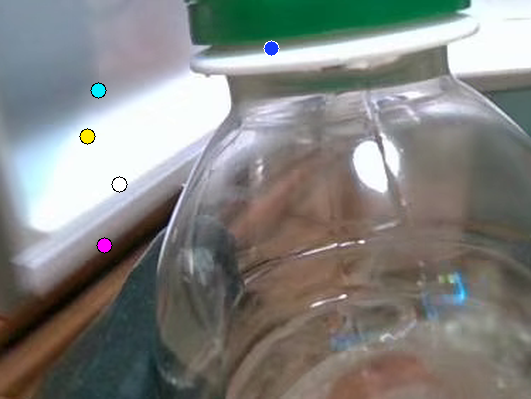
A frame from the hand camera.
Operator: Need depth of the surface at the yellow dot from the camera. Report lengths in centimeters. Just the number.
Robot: 49.1
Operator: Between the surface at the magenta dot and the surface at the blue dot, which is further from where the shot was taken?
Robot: surface at the magenta dot
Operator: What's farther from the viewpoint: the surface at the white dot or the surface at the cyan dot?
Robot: surface at the cyan dot
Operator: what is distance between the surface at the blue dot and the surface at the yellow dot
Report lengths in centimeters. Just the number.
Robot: 45.4
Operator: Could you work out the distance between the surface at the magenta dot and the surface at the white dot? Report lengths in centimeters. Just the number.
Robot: 4.3
